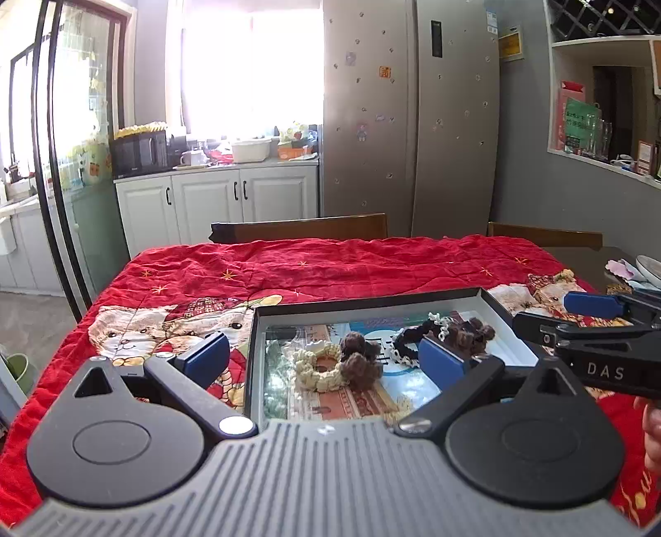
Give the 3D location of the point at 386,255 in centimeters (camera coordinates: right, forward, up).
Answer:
(11.5, 59.0, 1.3)

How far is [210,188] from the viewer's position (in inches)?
67.78

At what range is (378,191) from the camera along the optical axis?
1.433 m

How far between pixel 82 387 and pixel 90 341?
1.197 feet

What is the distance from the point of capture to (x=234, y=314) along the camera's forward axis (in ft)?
1.345

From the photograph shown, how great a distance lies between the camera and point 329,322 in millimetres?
387

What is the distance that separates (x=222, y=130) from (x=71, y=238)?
128.5 cm

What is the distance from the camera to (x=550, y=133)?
1.013 meters

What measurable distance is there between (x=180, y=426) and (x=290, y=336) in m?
0.315

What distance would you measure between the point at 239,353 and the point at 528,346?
1.144ft

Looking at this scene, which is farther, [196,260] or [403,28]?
[403,28]

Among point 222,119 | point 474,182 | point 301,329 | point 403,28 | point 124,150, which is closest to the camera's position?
point 301,329

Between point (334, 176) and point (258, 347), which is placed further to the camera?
point (334, 176)

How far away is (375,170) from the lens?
4.562 feet

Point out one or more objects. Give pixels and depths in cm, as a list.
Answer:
- tray (372, 303): 39.1 cm
- cream scrunchie (320, 368): 32.1 cm
- brown clip (360, 357): 27.6 cm

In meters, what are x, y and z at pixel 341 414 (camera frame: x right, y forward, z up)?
(0.013, 0.265, -0.143)

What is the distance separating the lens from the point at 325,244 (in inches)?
23.89

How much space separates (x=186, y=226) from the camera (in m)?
1.804
